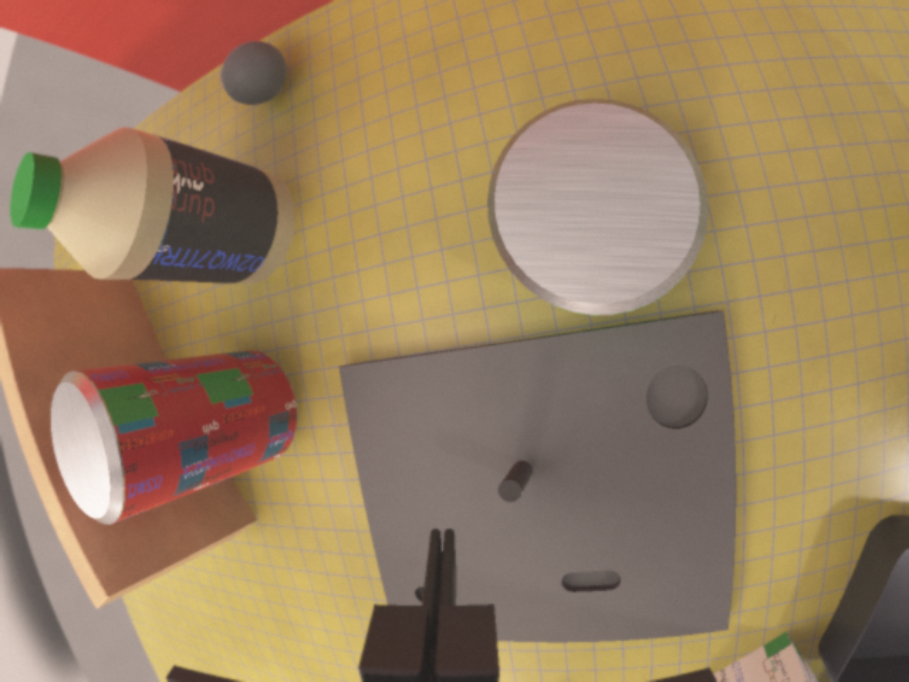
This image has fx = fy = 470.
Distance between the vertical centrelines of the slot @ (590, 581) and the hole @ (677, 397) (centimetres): 9.4cm
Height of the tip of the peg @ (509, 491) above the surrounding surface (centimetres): 2.5cm
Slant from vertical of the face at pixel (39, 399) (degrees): 0 degrees
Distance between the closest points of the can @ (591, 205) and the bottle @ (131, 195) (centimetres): 11.8cm
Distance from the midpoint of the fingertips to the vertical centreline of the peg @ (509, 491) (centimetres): 2.2cm
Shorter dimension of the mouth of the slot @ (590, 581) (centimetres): 1.1cm
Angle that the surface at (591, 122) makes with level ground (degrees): 0 degrees
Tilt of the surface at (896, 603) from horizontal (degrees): 0 degrees
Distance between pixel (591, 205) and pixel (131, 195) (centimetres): 17.7cm
